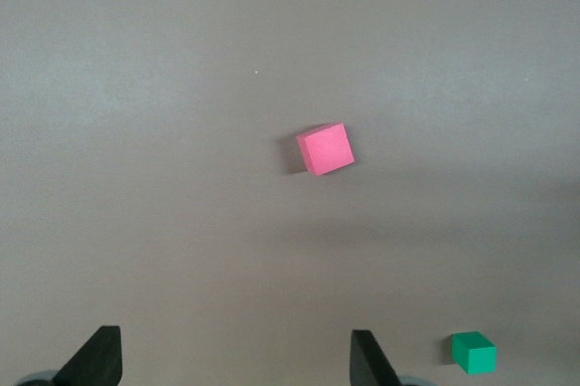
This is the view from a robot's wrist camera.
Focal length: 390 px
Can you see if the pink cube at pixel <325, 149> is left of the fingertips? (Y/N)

N

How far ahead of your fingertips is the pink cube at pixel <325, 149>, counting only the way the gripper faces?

15.9 in

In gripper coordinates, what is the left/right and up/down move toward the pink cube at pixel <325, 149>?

right: 4.0 in / up: 4.2 in

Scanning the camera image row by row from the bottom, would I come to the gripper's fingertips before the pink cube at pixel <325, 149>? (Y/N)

Y

